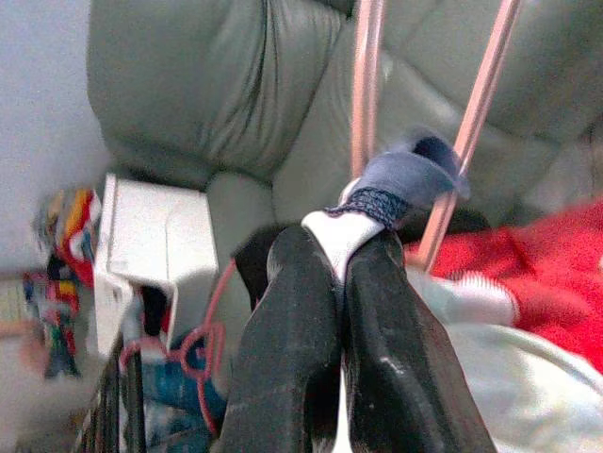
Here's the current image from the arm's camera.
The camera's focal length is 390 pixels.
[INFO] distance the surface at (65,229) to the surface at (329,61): 84.1 cm
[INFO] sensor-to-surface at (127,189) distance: 100.0 cm
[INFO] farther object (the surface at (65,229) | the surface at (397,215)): the surface at (65,229)
